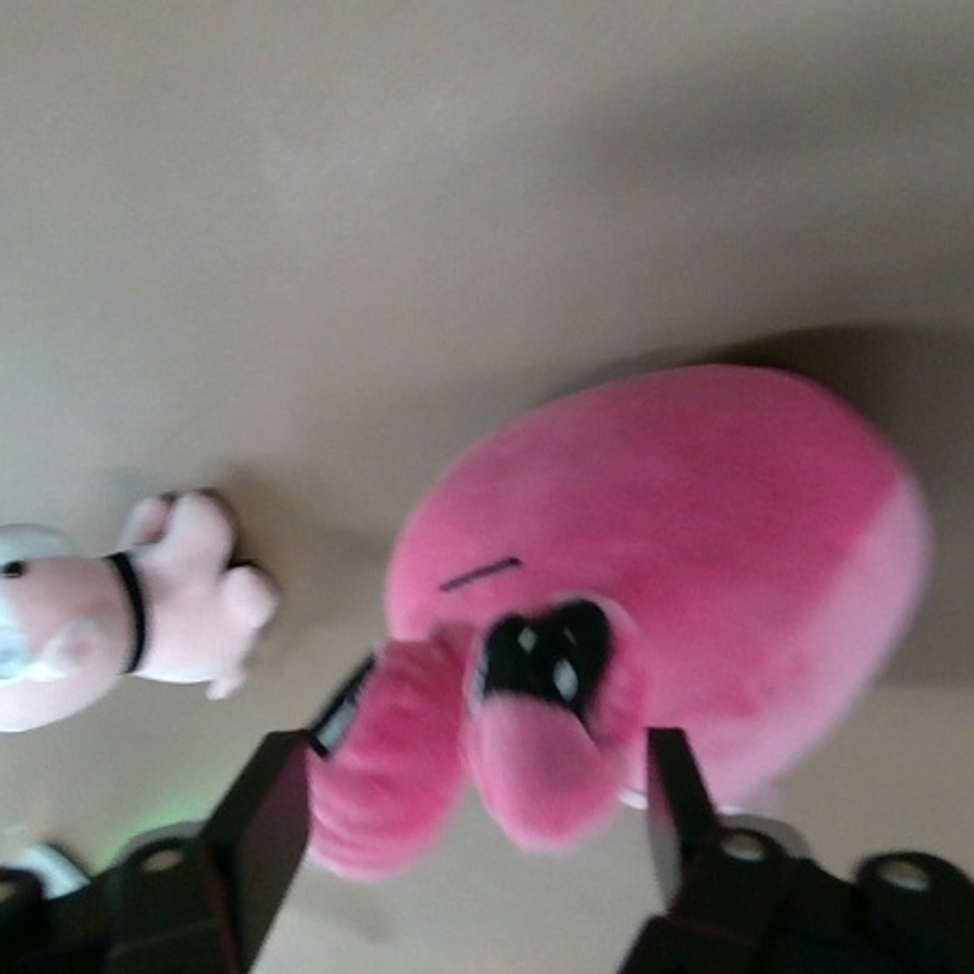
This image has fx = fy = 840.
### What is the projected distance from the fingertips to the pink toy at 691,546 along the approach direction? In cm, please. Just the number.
4.5

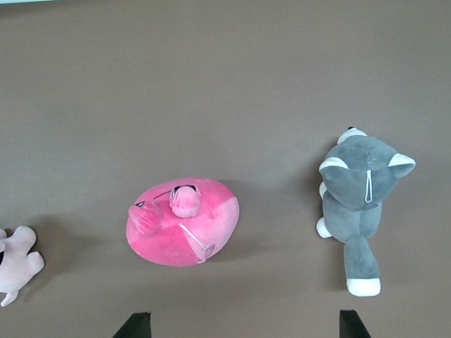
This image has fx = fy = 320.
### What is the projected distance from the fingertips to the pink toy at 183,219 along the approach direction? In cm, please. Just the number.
30.8

